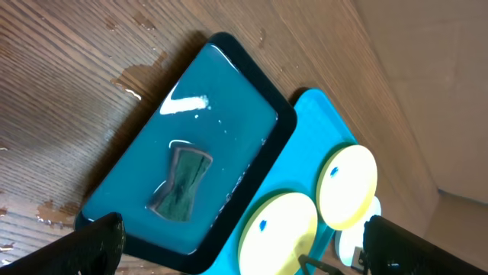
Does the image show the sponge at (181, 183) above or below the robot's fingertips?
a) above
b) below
a
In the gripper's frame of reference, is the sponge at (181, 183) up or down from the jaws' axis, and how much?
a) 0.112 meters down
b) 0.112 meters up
a
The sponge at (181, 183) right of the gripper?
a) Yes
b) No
b
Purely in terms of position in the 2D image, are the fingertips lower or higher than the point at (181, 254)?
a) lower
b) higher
b
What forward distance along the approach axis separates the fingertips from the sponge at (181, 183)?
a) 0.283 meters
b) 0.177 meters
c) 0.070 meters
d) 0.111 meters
b
